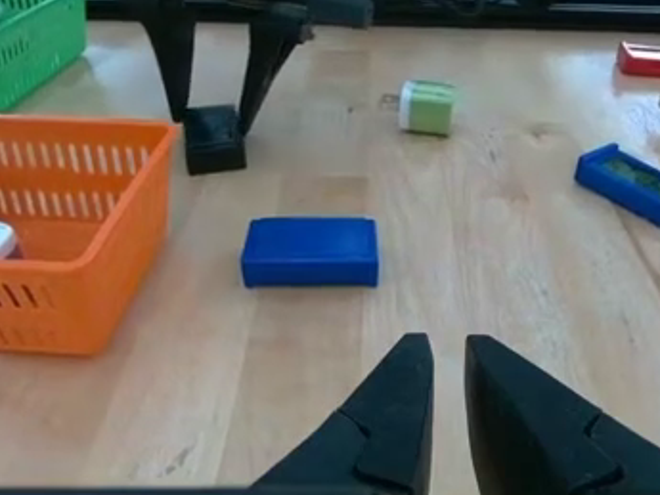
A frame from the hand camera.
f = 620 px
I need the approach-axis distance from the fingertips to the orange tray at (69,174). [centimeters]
~19.8 centimeters
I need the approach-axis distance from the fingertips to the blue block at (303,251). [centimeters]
~16.7 centimeters
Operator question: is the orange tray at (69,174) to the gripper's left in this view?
yes
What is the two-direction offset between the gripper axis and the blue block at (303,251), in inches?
1.9 inches left and 1.7 inches down
